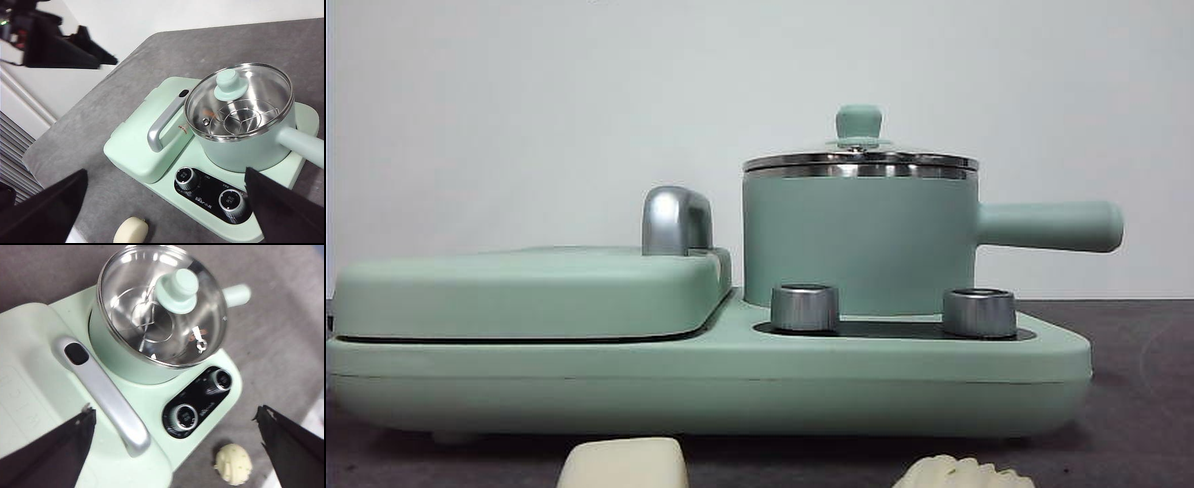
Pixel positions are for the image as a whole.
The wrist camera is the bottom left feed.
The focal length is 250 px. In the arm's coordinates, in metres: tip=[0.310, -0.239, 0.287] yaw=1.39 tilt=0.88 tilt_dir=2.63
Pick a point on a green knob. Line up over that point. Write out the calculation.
Green knob: at (180, 287)
Spot straight below the gripper: (119, 449)
Gap right in the picture ~ 0.028 m
Gap up in the picture ~ 0.141 m
Picture right, in the arm's axes = (cos(yaw), sin(yaw)) = (cos(1.39), sin(1.39)) = (0.180, 0.984)
Picture up, in the arm's axes = (-sin(yaw), cos(yaw)) = (-0.984, 0.180)
Move = gap right * picture right + gap up * picture up = 0.028 * (0.180, 0.984) + 0.141 * (-0.984, 0.180) = (-0.134, 0.053) m
Goal = tip + move = (0.310, -0.239) + (-0.134, 0.053) = (0.176, -0.186) m
Distance to move = sqrt((-0.134)**2 + 0.053**2) = 0.144 m
Lined up before the move (within 0.02 m)? 0.144 >= 0.02, so no
